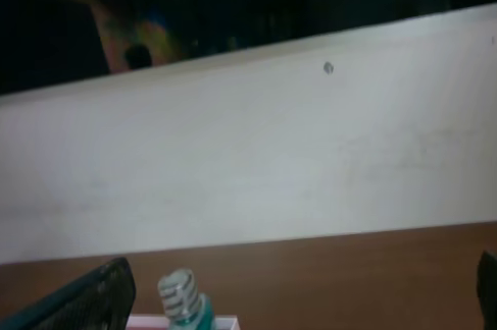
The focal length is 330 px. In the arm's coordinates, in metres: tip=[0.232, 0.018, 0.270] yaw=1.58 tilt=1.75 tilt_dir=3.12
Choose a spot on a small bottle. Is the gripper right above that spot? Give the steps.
Small bottle: pixel (188, 308)
Where the gripper would land: below the image
Error right in the image ≈ -0.116 m
Error up in the image ≈ 0.166 m
Image right, in the arm's axes = (cos(yaw), sin(yaw)) = (cos(1.58), sin(1.58)) = (-0.009, 1.000)
Image up, in the arm's axes = (-sin(yaw), cos(yaw)) = (-1.000, -0.009)
Move = error right × image right + error up × image up = -0.116 × (-0.009, 1.000) + 0.166 × (-1.000, -0.009) = (-0.165, -0.117) m
Target = tip + move = (0.232, 0.018) + (-0.165, -0.117) = (0.067, -0.099) m
Length of the move = √((-0.165)² + (-0.117)²) = 0.202 m
Lined up (within 0.02 m)? 0.202 ≥ 0.02, so no
